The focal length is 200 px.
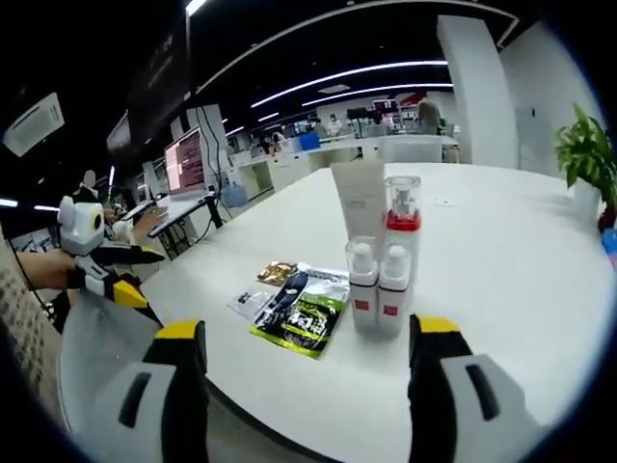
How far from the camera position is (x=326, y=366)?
0.191 metres

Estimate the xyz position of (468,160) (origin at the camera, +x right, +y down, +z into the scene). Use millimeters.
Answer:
(2119, -920, 1909)

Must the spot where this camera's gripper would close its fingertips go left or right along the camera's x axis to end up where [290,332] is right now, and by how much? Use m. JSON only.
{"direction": "left", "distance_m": 0.032}

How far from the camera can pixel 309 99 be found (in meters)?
4.731

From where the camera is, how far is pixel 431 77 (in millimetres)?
3323

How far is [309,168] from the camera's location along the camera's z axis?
273.2 centimetres

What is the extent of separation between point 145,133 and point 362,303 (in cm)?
89.3

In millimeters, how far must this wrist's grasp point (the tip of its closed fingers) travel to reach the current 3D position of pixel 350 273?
74

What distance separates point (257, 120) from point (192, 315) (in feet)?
18.950

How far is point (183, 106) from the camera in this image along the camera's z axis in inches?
15.98

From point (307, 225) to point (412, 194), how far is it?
1.231 feet

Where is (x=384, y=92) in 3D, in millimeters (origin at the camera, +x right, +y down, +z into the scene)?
(2039, -3640, 4121)

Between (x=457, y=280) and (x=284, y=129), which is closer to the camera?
(x=457, y=280)

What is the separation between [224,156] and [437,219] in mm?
4005

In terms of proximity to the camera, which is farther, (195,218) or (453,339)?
(195,218)

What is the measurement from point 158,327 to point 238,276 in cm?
20.8

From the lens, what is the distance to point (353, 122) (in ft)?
14.003

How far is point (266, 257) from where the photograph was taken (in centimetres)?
43.8

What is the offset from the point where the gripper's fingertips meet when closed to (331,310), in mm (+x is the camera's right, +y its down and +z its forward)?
(23, 54, 136)

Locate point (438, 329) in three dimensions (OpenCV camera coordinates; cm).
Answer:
(6.4, 4.8, 7.5)

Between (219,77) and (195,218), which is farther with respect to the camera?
(219,77)

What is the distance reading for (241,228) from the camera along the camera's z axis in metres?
0.638

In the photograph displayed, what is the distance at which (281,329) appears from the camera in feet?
0.826

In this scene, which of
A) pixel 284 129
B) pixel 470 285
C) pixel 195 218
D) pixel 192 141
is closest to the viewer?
pixel 470 285

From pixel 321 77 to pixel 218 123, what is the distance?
8.639 feet

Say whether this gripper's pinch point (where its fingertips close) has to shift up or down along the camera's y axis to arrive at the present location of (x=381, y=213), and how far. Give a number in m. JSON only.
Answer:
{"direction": "up", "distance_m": 0.074}

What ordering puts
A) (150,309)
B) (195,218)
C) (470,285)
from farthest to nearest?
(195,218) > (150,309) > (470,285)
